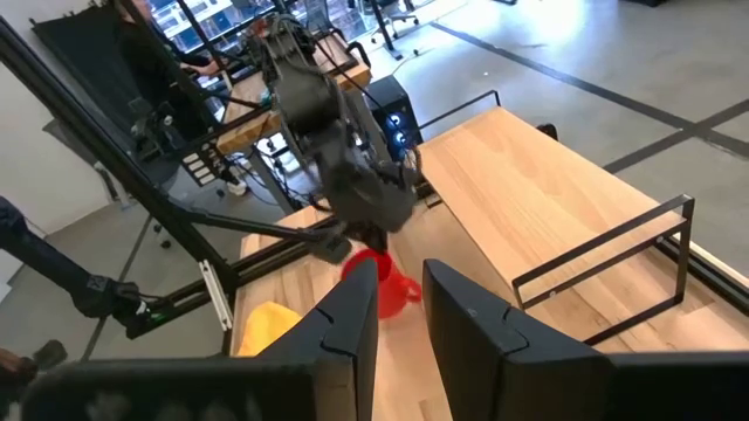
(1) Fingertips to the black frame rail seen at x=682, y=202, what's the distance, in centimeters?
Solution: That's about 41 cm.
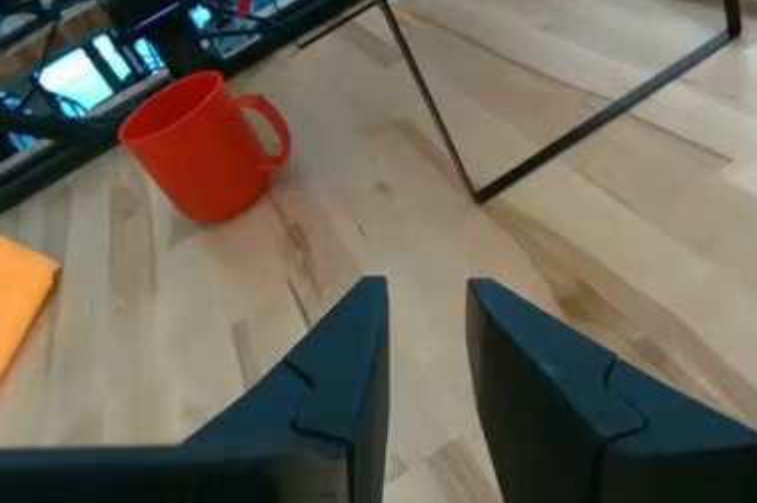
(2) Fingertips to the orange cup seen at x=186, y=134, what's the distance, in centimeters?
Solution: That's about 38 cm.
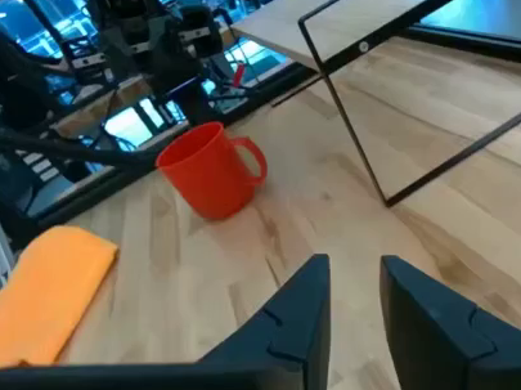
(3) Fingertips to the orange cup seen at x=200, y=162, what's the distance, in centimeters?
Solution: That's about 38 cm.
